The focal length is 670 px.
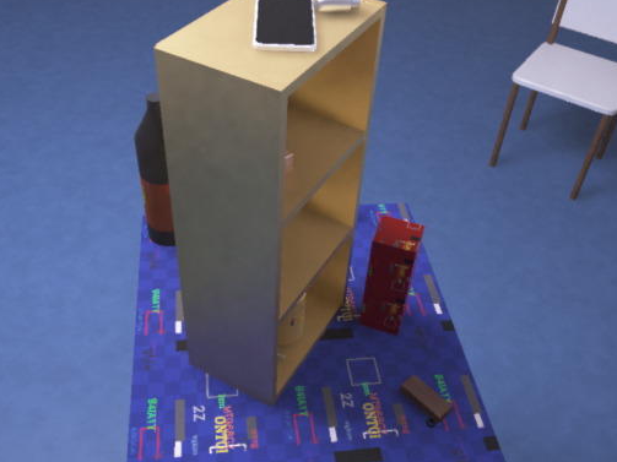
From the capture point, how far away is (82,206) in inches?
106.93

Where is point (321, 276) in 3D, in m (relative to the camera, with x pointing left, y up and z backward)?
(-0.024, -0.082, -1.201)

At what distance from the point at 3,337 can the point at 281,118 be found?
186.2 cm

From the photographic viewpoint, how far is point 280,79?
0.695 meters

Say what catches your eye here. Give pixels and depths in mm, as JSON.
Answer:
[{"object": "phone", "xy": [285, 22], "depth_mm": 775}, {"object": "plug", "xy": [337, 3], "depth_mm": 805}, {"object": "box", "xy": [390, 273], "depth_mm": 1090}, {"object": "block", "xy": [426, 398], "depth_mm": 1064}]

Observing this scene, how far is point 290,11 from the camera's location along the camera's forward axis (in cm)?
79.7

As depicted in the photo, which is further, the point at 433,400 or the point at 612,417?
the point at 612,417

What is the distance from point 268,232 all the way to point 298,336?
1.204 feet

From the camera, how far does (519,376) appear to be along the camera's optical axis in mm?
2206

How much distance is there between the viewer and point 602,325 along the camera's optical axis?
2393mm

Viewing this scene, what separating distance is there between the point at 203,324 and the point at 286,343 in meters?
0.173

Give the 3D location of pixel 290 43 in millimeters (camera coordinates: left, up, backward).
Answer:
(20, 206, -737)

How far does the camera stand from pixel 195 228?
88.4 cm

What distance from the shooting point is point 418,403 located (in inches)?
42.02

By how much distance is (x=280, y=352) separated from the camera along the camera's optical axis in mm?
1124

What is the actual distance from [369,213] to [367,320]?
1.027 ft

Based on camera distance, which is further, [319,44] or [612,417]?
[612,417]
